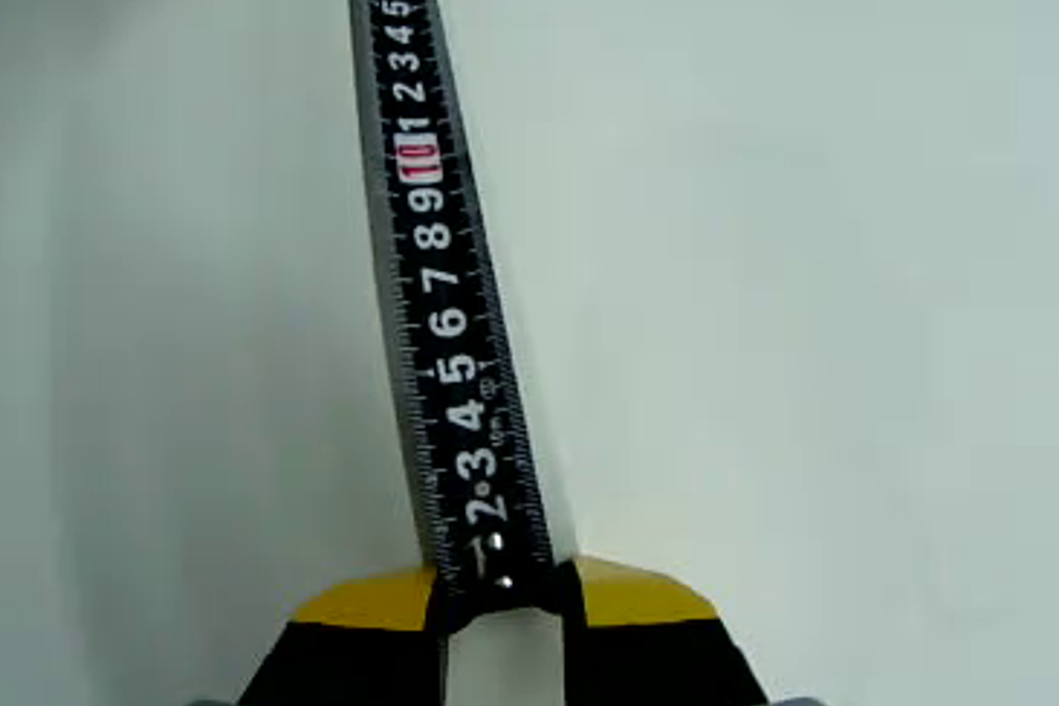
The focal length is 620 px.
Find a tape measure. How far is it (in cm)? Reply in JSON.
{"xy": [481, 528], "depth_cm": 11.2}
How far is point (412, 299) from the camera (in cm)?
12.7
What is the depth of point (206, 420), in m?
0.13
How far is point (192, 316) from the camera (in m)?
0.14
